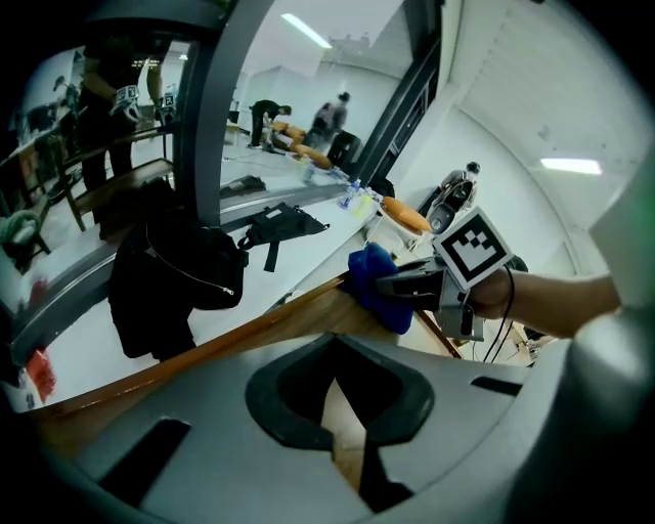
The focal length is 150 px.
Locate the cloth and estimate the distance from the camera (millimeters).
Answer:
(369, 280), 242 millimeters

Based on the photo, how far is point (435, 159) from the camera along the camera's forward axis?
193.1cm

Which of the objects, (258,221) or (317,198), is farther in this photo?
(317,198)

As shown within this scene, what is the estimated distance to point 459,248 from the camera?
5.16 inches

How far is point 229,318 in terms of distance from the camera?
0.37m

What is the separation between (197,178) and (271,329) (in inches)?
16.34

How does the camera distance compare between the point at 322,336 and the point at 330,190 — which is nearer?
the point at 322,336

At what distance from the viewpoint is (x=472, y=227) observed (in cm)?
12.1

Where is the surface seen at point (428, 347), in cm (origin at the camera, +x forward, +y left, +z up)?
(23.3, -17.7, -15.9)

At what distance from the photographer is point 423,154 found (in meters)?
1.92

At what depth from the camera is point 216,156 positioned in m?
0.29

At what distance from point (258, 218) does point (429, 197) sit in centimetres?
299.9

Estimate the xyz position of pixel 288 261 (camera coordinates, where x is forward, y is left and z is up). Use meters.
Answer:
(0.615, 0.174, -0.005)

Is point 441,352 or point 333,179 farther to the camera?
point 333,179

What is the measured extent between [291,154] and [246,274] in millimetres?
1847

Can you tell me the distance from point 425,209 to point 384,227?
5.475ft

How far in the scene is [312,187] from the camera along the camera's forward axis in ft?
3.67

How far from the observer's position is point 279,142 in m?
3.03
